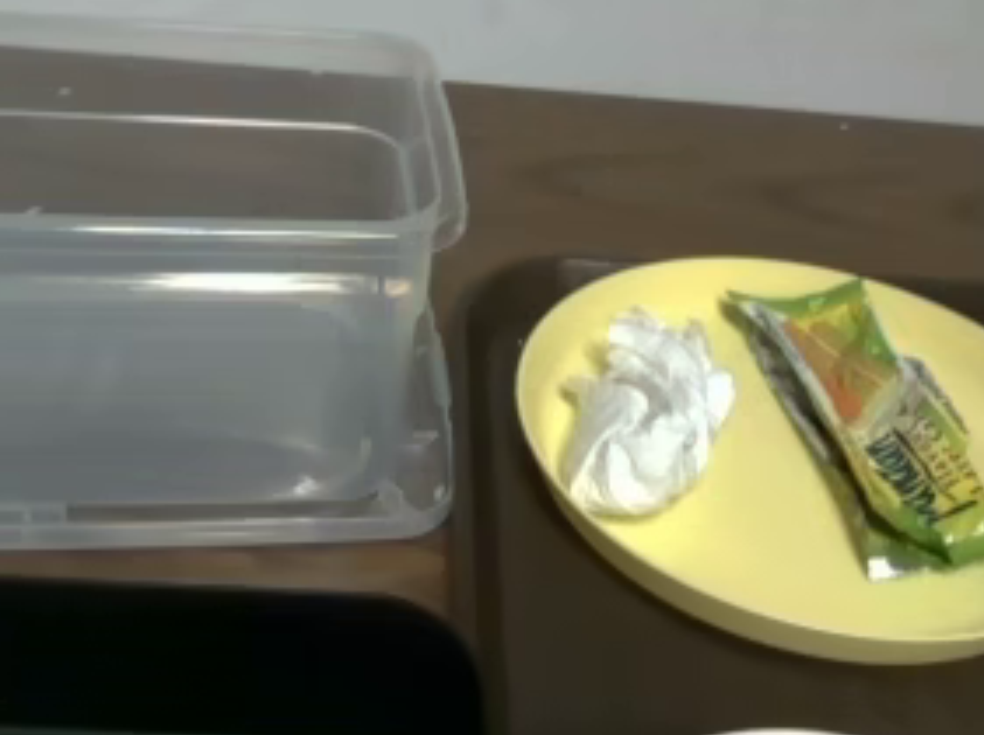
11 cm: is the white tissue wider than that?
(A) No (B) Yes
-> (A)
